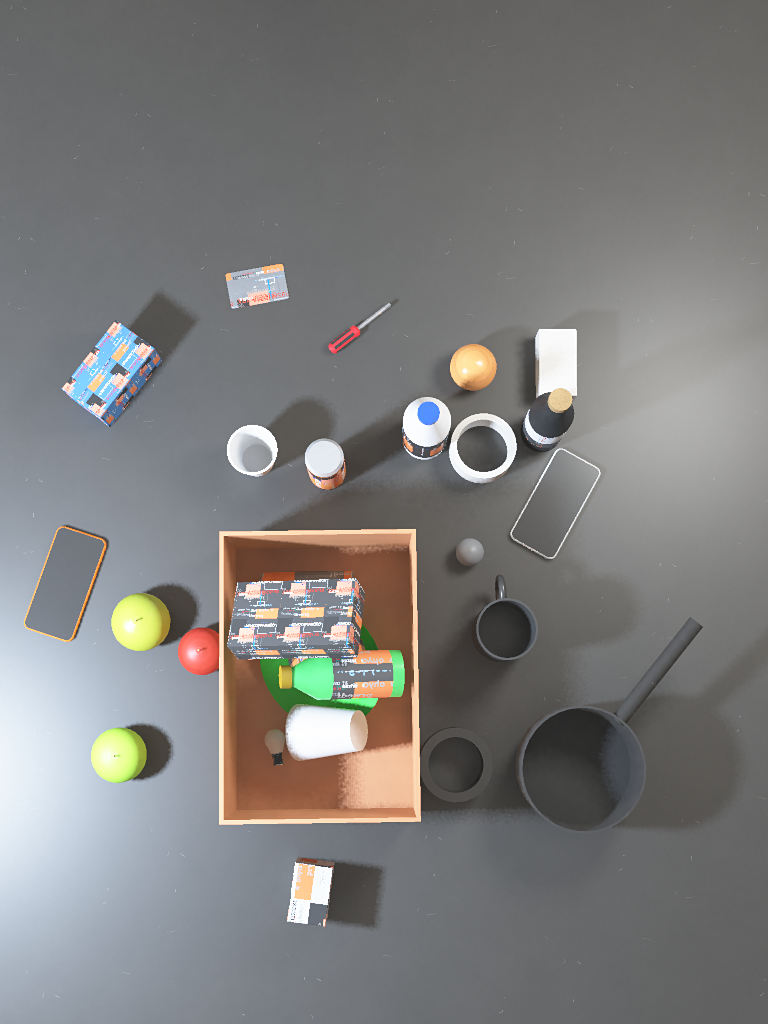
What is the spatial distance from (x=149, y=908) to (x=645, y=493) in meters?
0.916

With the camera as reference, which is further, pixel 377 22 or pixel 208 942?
pixel 377 22

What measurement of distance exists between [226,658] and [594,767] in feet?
1.785

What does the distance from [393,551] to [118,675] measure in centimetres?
43.0

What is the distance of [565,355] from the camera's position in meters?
2.060

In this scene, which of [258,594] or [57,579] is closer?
[258,594]

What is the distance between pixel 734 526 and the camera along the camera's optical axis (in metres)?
2.078

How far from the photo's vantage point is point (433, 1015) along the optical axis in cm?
199.0

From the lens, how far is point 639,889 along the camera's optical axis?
6.602 feet

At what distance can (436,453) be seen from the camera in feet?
6.770

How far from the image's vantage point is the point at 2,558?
2070 mm

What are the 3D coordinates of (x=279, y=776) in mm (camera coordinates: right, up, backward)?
(-147, -373, -2028)

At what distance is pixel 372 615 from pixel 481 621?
0.156 metres

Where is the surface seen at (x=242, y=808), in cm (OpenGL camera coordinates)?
(-19.9, -41.6, -202.3)

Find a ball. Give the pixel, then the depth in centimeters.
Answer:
[469, 552], 203.3 centimeters

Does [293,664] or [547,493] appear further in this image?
[547,493]

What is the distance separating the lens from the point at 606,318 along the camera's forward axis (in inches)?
83.37

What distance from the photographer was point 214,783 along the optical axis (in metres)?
2.030

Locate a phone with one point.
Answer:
(65,584)
